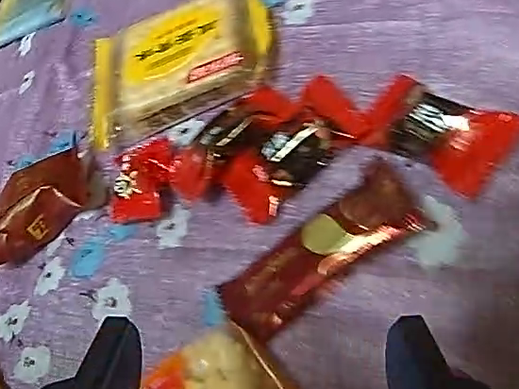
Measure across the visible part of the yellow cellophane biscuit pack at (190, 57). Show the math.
Real size ≈ 10.7 cm
Opposite edges: (90, 103), (273, 20)
Size in the image = √((273 - 90)² + (103 - 20)²) = 201 px
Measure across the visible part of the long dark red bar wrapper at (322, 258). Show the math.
Real size ≈ 2.6 cm
Opposite edges: (298, 227), (340, 280)
Size in the image = √((340 - 298)² + (280 - 227)²) = 68 px
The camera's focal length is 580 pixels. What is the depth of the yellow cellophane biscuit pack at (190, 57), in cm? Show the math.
Distance = focal length × real size / size in the image = 580 × 10.7 / 201 = 30.9 cm
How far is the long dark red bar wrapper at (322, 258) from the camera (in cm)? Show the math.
Distance = focal length × real size / size in the image = 580 × 2.6 / 68 = 22.2 cm
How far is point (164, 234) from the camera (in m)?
0.26
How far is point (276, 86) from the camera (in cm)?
27.3
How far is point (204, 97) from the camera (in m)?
0.28
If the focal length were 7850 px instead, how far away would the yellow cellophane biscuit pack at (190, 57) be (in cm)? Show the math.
Distance = focal length × real size / size in the image = 7850 × 10.7 / 201 = 417.9 cm
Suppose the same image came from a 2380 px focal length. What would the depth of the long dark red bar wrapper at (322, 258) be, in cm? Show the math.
Distance = focal length × real size / size in the image = 2380 × 2.6 / 68 = 91.0 cm
